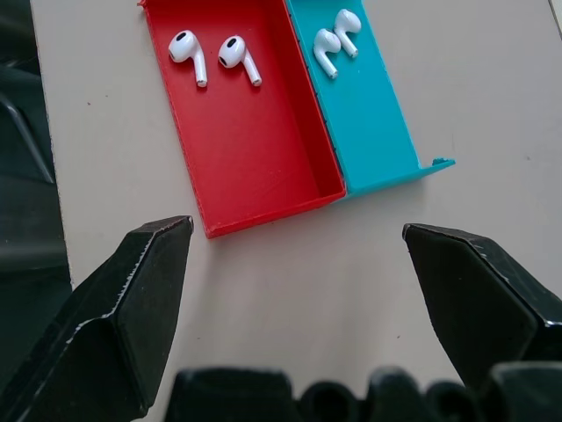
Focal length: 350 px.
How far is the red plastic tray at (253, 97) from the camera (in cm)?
18.9
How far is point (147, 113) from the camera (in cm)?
19.1
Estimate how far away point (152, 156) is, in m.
0.187
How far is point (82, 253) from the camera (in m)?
0.170
